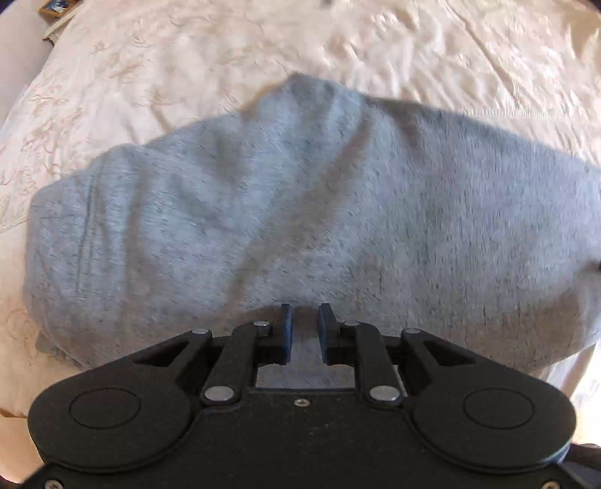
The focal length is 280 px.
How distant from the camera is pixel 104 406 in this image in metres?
0.05

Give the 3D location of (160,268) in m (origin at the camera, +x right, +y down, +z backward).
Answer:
(-0.092, 0.013, -0.166)

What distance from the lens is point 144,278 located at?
6.50 inches

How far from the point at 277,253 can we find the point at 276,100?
0.12m

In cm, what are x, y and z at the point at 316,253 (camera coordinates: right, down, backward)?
(0.7, 0.4, -16.2)

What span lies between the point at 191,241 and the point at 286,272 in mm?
65

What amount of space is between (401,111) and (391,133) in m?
0.02

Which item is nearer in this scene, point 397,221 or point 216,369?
point 216,369

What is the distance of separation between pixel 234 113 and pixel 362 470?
0.23 meters

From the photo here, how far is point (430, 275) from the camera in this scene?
15.9cm

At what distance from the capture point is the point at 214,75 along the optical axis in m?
0.23

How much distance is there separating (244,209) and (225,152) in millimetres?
48

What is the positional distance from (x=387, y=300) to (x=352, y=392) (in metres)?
0.10

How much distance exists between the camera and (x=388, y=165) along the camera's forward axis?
0.17 meters

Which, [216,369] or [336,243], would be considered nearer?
[216,369]

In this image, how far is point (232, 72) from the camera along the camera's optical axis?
223mm

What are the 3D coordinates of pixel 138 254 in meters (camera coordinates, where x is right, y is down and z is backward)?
(-0.112, 0.005, -0.168)

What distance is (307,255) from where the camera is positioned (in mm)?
163

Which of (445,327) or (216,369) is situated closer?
(216,369)

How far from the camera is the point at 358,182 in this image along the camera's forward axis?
0.562ft

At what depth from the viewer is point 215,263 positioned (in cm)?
16.7
